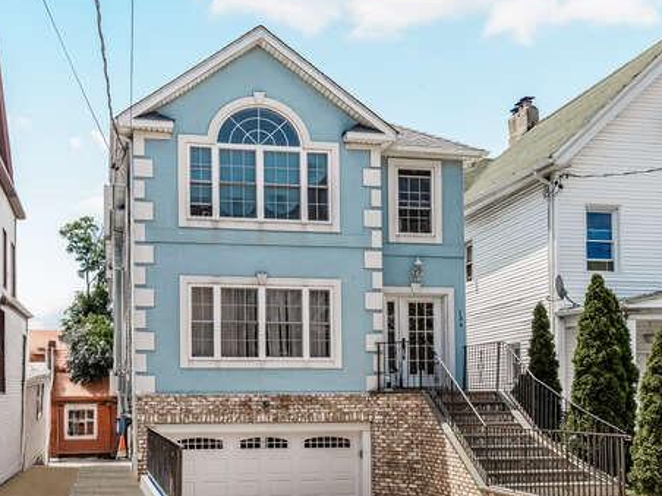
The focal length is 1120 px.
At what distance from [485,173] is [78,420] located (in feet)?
70.8

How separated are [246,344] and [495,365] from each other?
592 cm

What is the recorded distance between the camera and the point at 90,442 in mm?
44449

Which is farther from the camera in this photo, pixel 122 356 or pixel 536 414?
pixel 122 356

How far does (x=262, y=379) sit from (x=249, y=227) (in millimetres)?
3019

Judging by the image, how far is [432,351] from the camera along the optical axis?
952 inches

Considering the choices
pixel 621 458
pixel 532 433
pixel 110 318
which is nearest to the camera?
pixel 621 458

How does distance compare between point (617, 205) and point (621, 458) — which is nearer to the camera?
point (621, 458)

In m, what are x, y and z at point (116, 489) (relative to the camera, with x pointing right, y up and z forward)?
(-3.80, -4.29, 20.02)

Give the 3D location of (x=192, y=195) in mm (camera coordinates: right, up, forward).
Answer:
(-2717, 1036, 22163)

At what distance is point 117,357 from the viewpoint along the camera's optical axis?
101 ft

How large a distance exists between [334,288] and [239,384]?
2.68m

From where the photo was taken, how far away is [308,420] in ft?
73.1

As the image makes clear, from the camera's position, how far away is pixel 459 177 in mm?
24244

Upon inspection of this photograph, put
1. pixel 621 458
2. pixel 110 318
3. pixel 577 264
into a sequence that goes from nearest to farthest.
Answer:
pixel 621 458 → pixel 577 264 → pixel 110 318

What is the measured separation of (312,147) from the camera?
2273cm

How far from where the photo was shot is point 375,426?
22.5 meters

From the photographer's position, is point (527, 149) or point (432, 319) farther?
point (527, 149)

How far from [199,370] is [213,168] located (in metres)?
3.97

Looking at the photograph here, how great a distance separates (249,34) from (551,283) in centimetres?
858

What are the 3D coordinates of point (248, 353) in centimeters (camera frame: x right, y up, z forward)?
(-163, -208, 2218)

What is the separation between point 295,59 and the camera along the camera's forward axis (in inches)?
890

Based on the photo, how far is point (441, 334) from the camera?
79.2ft
